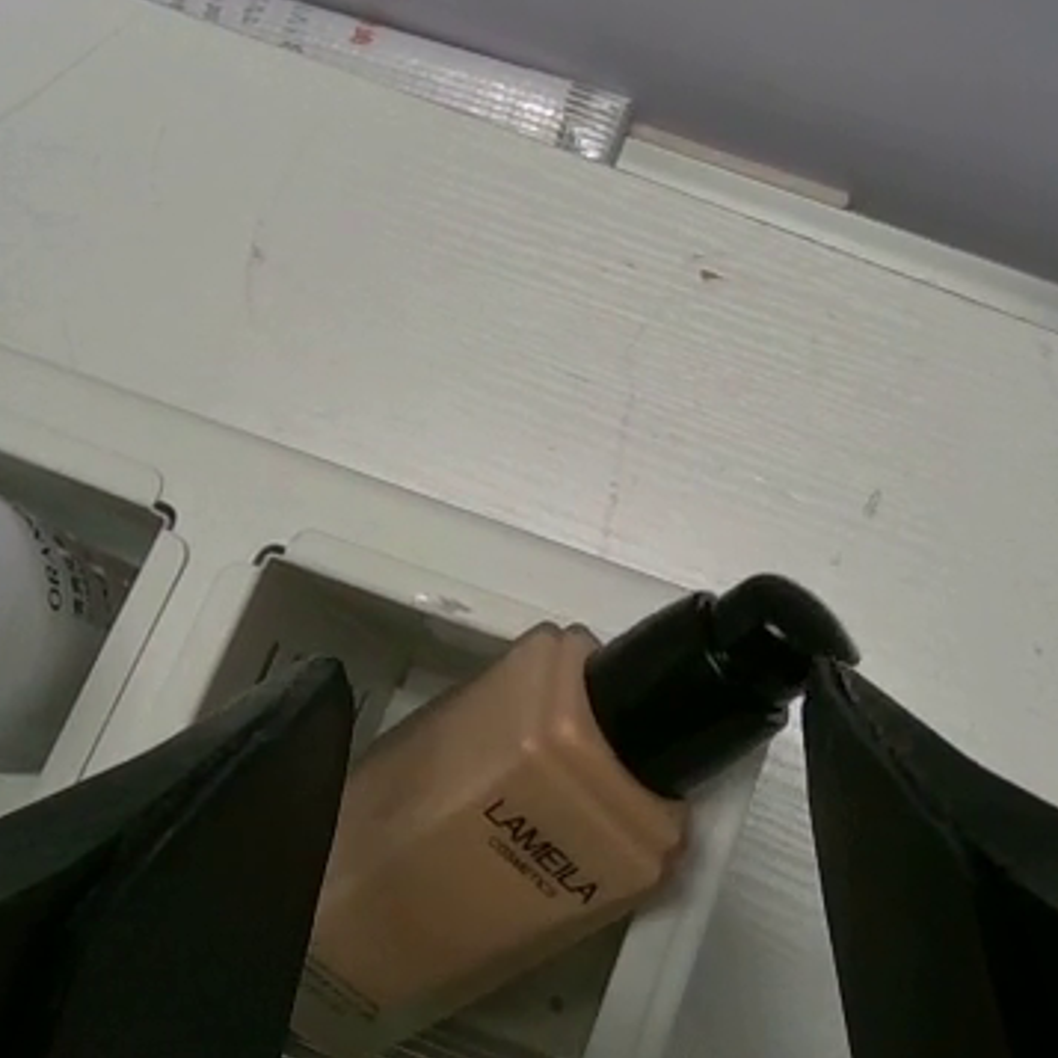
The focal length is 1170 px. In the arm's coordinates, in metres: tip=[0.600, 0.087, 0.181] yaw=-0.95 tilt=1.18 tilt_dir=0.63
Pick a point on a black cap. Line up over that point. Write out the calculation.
Black cap: at (697, 683)
Spot straight below the gripper: (580, 703)
Error right in the image: about 0.016 m
Error up in the image: about 0.002 m
Image right, in the arm's axes = (cos(yaw), sin(yaw)) = (cos(-0.95), sin(-0.95)) = (0.582, -0.813)
Image up, in the arm's axes = (-sin(yaw), cos(yaw)) = (0.813, 0.582)
Move = error right * image right + error up * image up = 0.016 * (0.582, -0.813) + 0.002 * (0.813, 0.582) = (0.011, -0.012) m
Goal = tip + move = (0.600, 0.087) + (0.011, -0.012) = (0.611, 0.075) m
Distance to move = sqrt(0.011^2 + (-0.012)^2) = 0.016 m
Already lined up (within 0.02 m)? 0.016 < 0.02, so yes
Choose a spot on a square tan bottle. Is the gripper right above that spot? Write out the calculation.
Square tan bottle: at (514, 822)
Spot straight below the gripper: (580, 703)
Error right in the image: about -0.009 m
Error up in the image: about -0.016 m
Image right, in the arm's axes = (cos(yaw), sin(yaw)) = (cos(-0.95), sin(-0.95)) = (0.582, -0.813)
Image up, in the arm's axes = (-sin(yaw), cos(yaw)) = (0.813, 0.582)
Move = error right * image right + error up * image up = -0.009 * (0.582, -0.813) + (-0.016) * (0.813, 0.582) = (-0.018, -0.002) m
Goal = tip + move = (0.600, 0.087) + (-0.018, -0.002) = (0.582, 0.085) m
Distance to move = sqrt((-0.018)^2 + (-0.002)^2) = 0.018 m
Lined up (within 0.02 m)? 0.018 < 0.02, so yes
